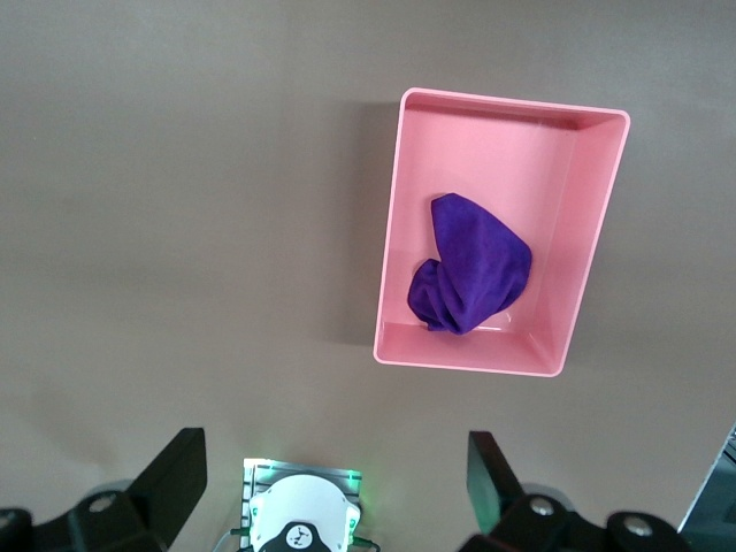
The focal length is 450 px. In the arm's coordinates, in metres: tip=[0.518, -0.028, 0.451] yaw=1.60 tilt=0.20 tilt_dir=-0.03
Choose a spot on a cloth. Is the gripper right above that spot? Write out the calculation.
Cloth: at (481, 273)
Where the gripper would land: (362, 215)
Gap right in the image ≈ 0.150 m
Gap up in the image ≈ -0.065 m
Image right, in the arm's axes = (cos(yaw), sin(yaw)) = (cos(1.60), sin(1.60)) = (-0.029, 1.000)
Image up, in the arm's axes = (-sin(yaw), cos(yaw)) = (-1.000, -0.029)
Move = gap right * image right + gap up * image up = 0.150 * (-0.029, 1.000) + (-0.065) * (-1.000, -0.029) = (0.061, 0.152) m
New position = tip + move = (0.518, -0.028) + (0.061, 0.152) = (0.579, 0.124) m
Length of the move = sqrt(0.061^2 + 0.152^2) = 0.164 m
Lined up (within 0.02 m)? 0.164 >= 0.02, so no
